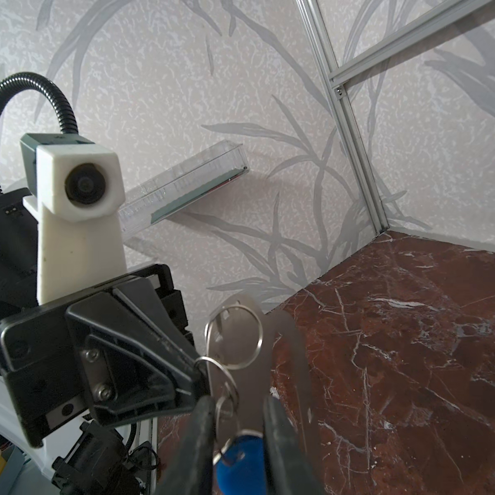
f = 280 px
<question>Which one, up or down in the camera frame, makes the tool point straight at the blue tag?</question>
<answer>down</answer>
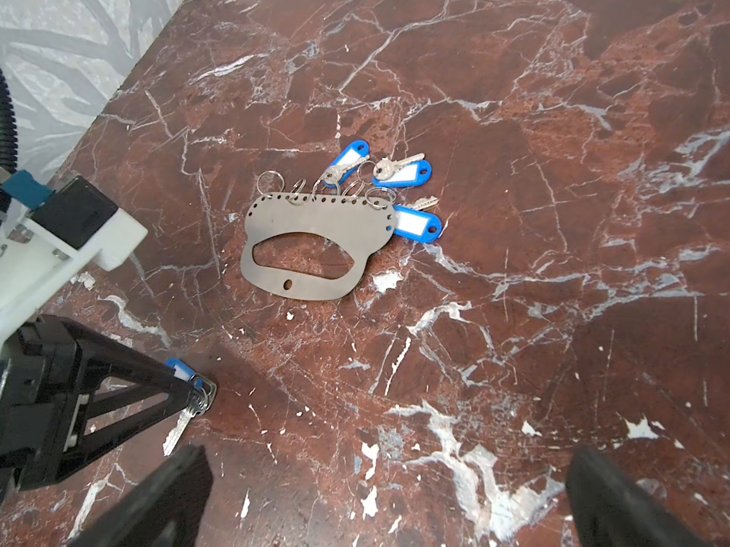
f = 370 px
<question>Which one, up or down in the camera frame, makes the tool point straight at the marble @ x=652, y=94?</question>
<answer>up</answer>
